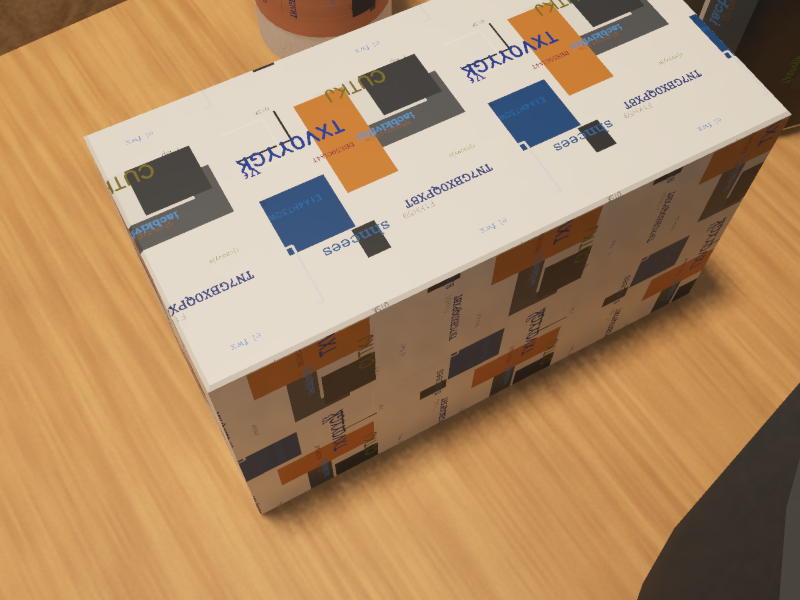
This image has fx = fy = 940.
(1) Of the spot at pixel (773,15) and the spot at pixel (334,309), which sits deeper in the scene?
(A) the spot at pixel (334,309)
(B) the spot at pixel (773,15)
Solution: B
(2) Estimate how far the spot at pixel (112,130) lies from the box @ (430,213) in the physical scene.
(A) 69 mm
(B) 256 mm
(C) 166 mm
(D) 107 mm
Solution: A
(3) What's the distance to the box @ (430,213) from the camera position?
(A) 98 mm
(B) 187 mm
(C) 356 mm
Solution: B
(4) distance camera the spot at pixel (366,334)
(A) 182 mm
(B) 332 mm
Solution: A
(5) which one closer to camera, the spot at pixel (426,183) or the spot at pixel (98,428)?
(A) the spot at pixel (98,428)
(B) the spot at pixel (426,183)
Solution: B
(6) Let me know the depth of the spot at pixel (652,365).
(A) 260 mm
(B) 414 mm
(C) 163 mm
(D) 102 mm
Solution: A
